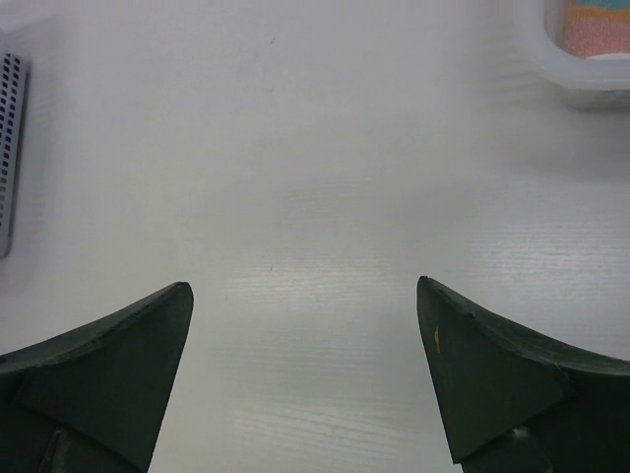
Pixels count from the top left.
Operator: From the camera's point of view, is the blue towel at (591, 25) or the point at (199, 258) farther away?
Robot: the point at (199, 258)
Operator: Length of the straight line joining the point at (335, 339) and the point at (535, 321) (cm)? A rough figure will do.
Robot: approximately 14 centimeters
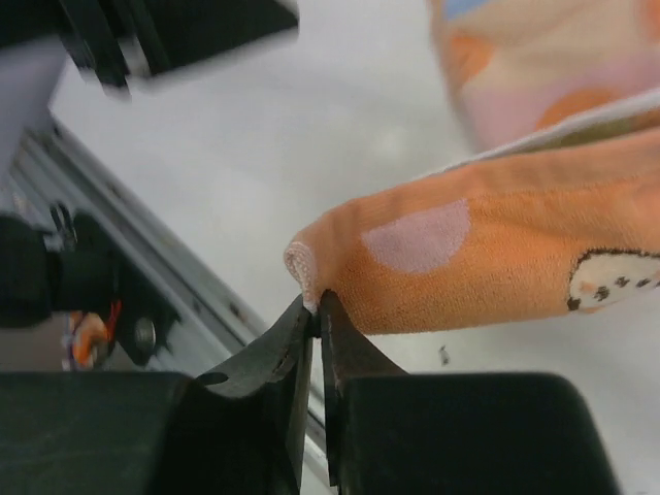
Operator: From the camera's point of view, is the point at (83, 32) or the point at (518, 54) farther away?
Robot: the point at (518, 54)
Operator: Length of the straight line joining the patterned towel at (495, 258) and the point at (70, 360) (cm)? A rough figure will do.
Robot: approximately 45 centimeters
